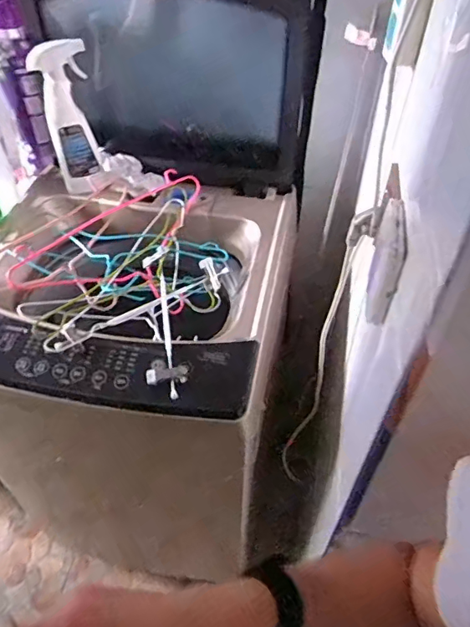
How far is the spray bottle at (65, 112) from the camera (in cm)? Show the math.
Opposite edges: (51, 40), (81, 195)
True size ≈ 28.5 cm
Apparent size = sqrt((81 - 51)^2 + (195 - 40)^2) = 158 px
Focal length ≈ 490 px
Depth = focal length * true size / apparent size = 490 * 28.5 / 158 = 88.4 cm
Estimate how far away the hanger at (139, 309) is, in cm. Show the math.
Opposite edges: (64, 270), (226, 319)
True size ≈ 26.4 cm
Apparent size = sqrt((226 - 64)^2 + (319 - 270)^2) = 169 px
Depth = focal length * true size / apparent size = 490 * 26.4 / 169 = 76.5 cm
